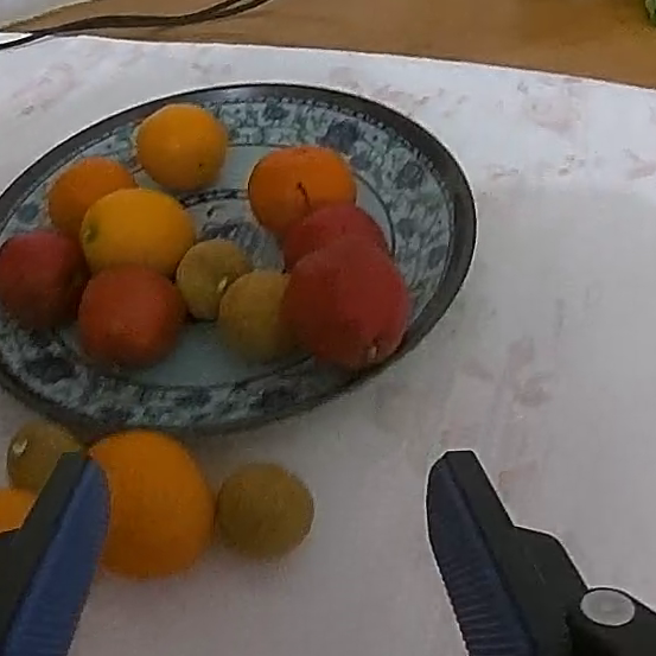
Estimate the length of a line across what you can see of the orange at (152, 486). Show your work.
Real span ≈ 3.4 cm
Opposite edges: (147, 430), (161, 576)
Span in pixels = √((161 − 147)² + (576 − 430)²) = 147 px
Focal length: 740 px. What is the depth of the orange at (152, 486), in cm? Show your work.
Distance from the camera = focal length × real span ÷ span in pixels = 740 × 3.4 ÷ 147 = 17.1 cm
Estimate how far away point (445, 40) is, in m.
0.366
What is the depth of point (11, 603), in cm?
7.8
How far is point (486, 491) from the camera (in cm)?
10.0
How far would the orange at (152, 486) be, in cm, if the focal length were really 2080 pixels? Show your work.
Distance from the camera = focal length × real span ÷ span in pixels = 2080 × 3.4 ÷ 147 = 48.1 cm
